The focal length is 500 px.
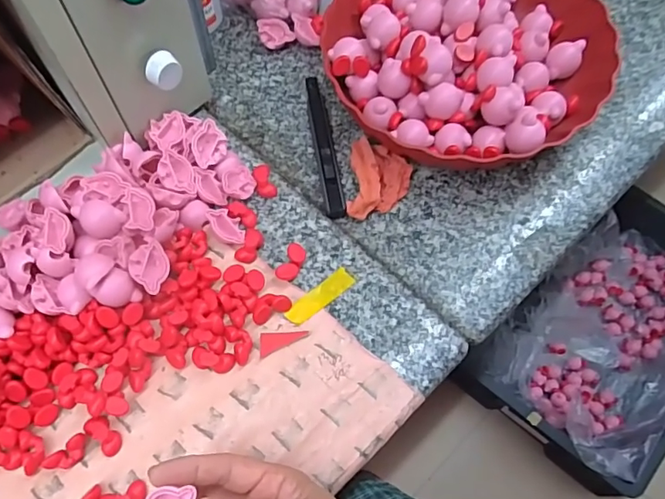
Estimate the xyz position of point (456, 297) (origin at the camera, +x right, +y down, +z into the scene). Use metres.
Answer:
(0.099, 0.040, 0.403)

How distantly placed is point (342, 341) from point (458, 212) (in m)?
0.156

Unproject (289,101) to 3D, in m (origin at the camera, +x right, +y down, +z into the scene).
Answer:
(-0.043, -0.138, 0.496)

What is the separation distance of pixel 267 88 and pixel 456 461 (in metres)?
0.871

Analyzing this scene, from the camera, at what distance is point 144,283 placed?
1.152 ft

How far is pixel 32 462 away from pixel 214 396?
0.129 metres

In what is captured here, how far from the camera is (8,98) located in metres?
0.430

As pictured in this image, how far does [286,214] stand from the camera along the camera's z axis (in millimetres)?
427

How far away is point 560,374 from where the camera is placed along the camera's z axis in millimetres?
1096

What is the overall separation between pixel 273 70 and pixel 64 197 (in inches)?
9.56

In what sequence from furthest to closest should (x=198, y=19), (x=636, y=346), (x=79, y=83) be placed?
(x=636, y=346) → (x=198, y=19) → (x=79, y=83)

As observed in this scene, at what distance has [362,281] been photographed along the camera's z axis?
0.399 metres

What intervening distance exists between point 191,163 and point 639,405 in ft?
3.539

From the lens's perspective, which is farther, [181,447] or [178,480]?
[181,447]

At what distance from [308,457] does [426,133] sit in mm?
281

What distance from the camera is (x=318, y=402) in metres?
0.349

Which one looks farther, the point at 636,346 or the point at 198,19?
the point at 636,346

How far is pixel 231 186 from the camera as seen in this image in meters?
0.420

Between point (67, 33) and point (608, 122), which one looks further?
point (608, 122)

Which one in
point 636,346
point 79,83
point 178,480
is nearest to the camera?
point 178,480

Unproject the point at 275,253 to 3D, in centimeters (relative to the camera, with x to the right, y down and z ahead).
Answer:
(-4.8, 0.5, 41.0)

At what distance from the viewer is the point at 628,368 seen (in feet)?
3.603

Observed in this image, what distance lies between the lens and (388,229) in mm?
431
